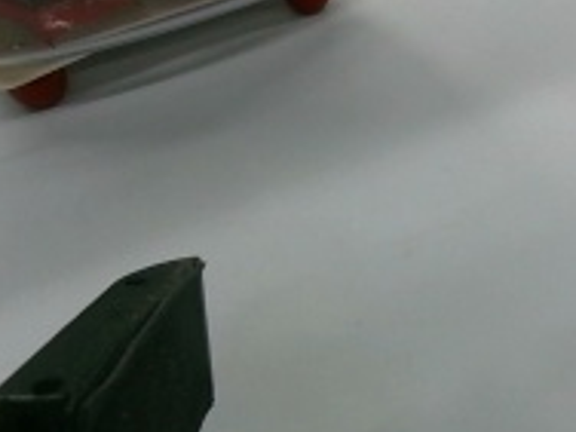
Q1. Find the distance between pixel x=418, y=369 and the camera. No need to be exact. Answer in a sentence.
A1. Looking through the camera, pixel x=418, y=369 is about 13 centimeters away.

Q2. the depth at pixel x=461, y=341? No need to be exact. Answer in a sentence.
A2. By my estimate, pixel x=461, y=341 is 14 centimeters from the camera.

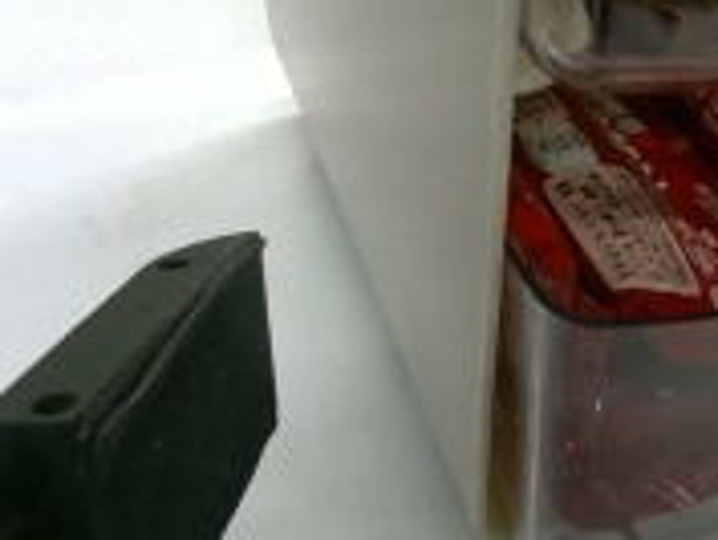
Q3. Find the distance between pixel x=66, y=286 and the camera. No need to be exact. Answer in a sentence.
A3. Looking through the camera, pixel x=66, y=286 is about 22 centimeters away.

Q4. the depth at pixel x=468, y=180? No need to be exact. Answer in a sentence.
A4. By my estimate, pixel x=468, y=180 is 8 centimeters from the camera.

